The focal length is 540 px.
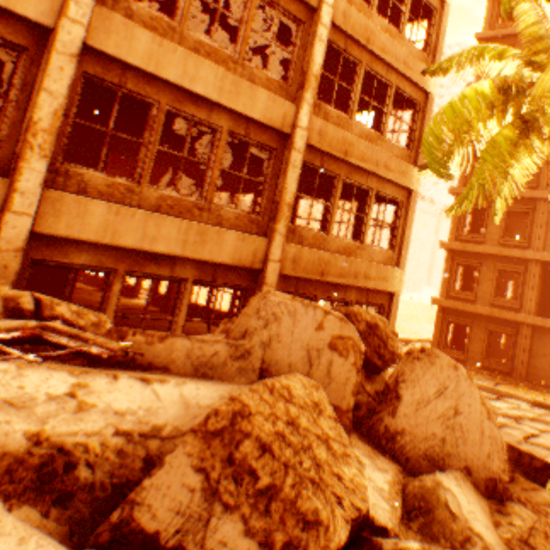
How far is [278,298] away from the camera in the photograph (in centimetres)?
630

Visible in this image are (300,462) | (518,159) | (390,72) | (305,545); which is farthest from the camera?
(390,72)

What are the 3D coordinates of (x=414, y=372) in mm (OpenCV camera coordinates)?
(1941, 1306, 7489)

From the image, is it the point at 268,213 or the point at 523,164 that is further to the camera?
the point at 523,164

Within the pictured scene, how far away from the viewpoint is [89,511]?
475 cm

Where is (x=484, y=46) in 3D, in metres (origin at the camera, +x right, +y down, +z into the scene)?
(5.26, -5.76, 12.46)

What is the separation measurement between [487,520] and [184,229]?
6.88 meters

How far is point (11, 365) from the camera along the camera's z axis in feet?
17.3

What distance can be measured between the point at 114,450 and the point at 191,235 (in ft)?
20.3

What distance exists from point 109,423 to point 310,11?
10.1m

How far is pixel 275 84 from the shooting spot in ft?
37.7

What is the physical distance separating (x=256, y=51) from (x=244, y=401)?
549 inches

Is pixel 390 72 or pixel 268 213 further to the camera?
pixel 390 72

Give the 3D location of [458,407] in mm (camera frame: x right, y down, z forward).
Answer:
(2530, 1790, 7409)

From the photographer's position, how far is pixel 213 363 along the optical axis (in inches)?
244

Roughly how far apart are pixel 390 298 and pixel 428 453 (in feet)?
27.7

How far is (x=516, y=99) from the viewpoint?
1165 cm

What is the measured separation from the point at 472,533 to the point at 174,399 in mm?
3541

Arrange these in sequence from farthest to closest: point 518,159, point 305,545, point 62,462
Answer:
1. point 518,159
2. point 62,462
3. point 305,545

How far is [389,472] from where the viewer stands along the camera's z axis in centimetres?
649

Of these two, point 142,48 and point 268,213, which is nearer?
point 142,48

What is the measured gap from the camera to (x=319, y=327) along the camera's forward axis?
645 centimetres

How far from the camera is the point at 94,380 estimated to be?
5.32m
